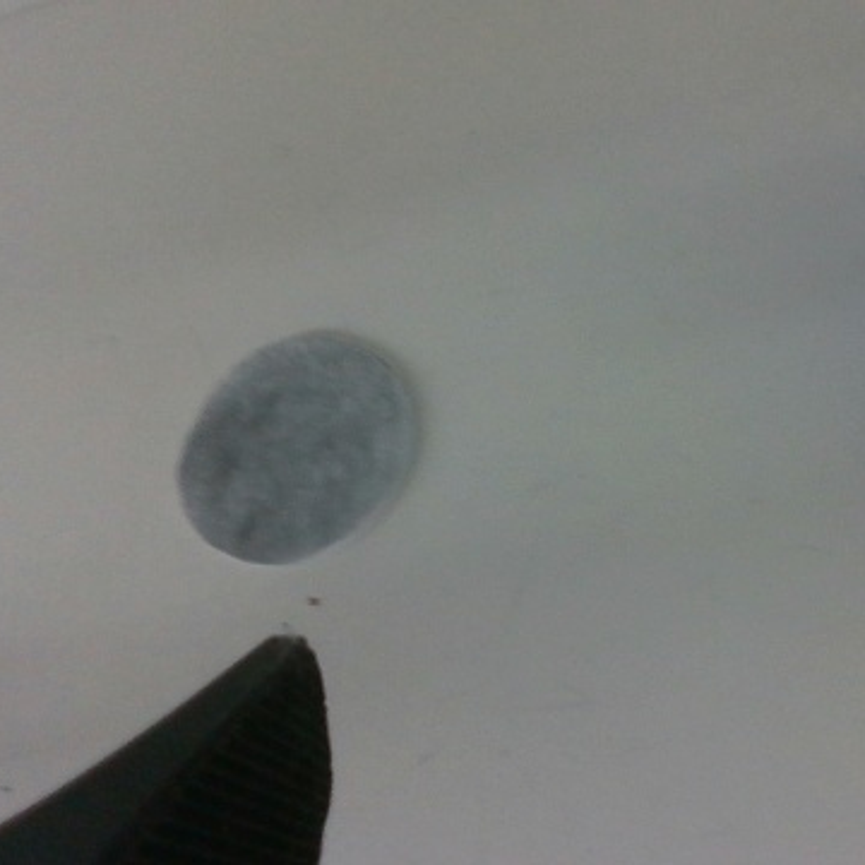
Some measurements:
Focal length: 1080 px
Input: Determine the physical width of the cup mat. Report lengths in mm. Format: JSON
Output: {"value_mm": 94}
